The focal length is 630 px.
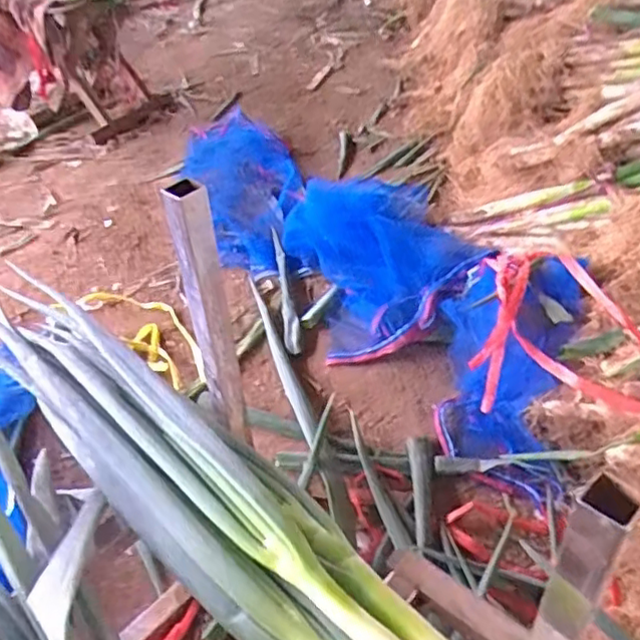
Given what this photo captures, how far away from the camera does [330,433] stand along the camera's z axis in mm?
913

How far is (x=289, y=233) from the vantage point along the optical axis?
1186 mm

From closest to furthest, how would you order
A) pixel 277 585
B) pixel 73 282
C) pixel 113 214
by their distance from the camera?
1. pixel 277 585
2. pixel 73 282
3. pixel 113 214

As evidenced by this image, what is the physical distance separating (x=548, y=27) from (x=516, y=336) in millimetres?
921

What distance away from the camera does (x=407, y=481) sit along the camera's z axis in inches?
32.79

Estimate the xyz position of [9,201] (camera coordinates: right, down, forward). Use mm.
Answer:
(-654, -251, 1336)

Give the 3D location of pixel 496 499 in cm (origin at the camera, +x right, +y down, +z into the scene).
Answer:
(22.5, 22.8, 80.9)

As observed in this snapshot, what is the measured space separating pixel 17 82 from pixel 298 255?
2.661 ft

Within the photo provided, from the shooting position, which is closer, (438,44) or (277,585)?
(277,585)

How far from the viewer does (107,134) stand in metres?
1.513

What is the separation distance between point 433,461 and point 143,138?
1.089m

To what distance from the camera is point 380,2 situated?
94.30 inches

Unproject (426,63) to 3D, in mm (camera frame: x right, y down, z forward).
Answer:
(304, -729, 1804)

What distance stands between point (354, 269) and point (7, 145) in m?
0.896

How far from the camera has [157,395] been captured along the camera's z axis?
2.082ft

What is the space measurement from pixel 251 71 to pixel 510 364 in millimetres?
1435

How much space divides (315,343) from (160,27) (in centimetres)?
139.2

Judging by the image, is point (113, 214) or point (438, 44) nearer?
point (113, 214)

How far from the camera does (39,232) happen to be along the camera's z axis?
127.4 cm

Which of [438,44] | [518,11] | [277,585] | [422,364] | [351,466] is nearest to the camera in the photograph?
[277,585]

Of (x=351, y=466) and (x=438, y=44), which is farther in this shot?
(x=438, y=44)

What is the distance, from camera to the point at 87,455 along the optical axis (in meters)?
0.639

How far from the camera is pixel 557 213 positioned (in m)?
1.086
